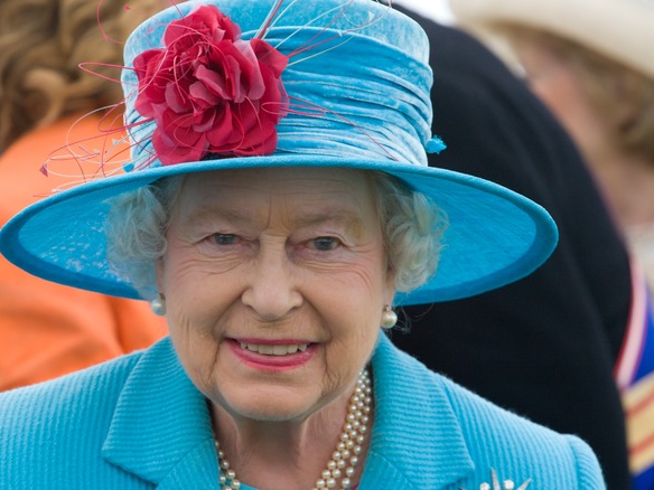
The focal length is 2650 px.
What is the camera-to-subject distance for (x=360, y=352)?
4897mm

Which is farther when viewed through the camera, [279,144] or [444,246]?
[444,246]

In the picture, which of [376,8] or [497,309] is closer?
[376,8]

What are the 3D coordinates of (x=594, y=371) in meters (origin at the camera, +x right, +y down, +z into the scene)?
(0.68, 0.32, 6.71)

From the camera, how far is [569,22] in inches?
385

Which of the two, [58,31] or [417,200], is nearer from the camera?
[417,200]

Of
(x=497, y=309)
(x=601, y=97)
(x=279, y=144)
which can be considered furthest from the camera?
(x=601, y=97)

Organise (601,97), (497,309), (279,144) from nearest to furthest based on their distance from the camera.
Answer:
1. (279,144)
2. (497,309)
3. (601,97)

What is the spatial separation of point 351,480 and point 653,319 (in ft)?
7.90

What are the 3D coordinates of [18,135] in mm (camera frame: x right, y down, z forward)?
(-823, -291, 7076)

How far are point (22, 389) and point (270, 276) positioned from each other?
93 centimetres

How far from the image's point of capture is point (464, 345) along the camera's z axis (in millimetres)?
6668

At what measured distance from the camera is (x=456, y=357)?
6.68m

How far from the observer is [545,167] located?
696cm

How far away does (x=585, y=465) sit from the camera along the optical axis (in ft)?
18.0

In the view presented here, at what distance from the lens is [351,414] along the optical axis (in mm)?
5465

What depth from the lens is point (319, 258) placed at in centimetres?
479

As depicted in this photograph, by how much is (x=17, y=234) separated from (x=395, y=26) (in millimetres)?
856

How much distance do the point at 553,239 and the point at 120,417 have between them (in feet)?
3.03

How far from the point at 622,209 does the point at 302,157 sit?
6.66 meters

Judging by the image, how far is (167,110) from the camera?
4.61 meters

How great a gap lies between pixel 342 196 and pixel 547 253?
27.2 inches

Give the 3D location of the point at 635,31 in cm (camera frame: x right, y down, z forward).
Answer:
(115, -79, 989)
